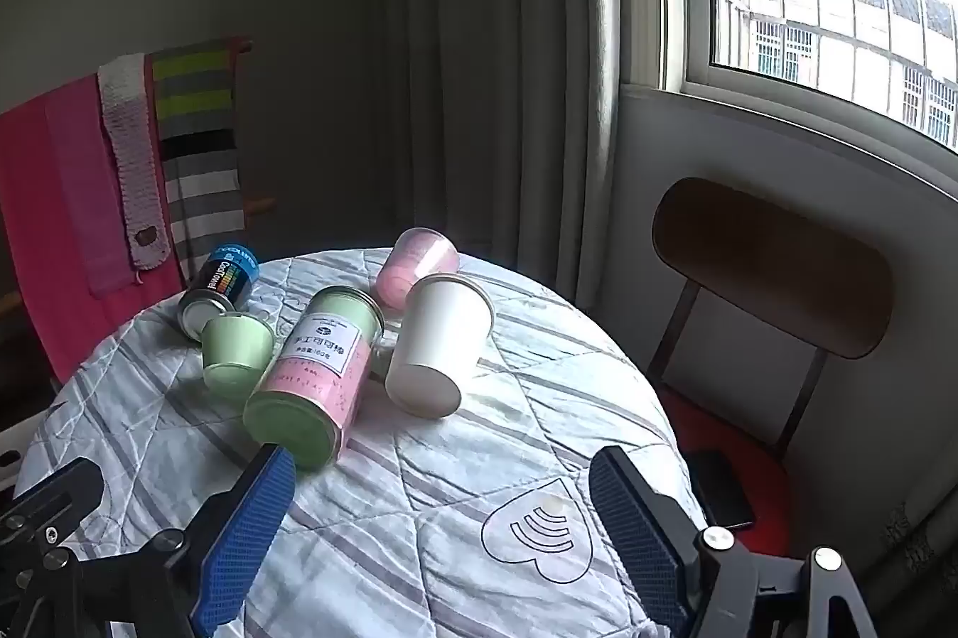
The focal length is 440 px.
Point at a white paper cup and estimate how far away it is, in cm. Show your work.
Location: (449, 316)
Edges: (410, 412), (463, 276)
Span in the image = sqrt((463 - 410)^2 + (412 - 276)^2) = 146 px
True span: about 10.7 cm
Distance = focal length * true span / span in the image = 440 * 10.7 / 146 = 32.2 cm
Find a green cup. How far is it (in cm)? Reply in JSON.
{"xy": [236, 339], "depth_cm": 30.5}
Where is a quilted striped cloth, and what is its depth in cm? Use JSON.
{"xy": [192, 79], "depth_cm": 82.3}
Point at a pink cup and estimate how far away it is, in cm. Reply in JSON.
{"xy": [421, 252], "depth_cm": 40.8}
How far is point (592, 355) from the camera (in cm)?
35.6
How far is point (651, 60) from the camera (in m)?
0.635
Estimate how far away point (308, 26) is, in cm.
113.6
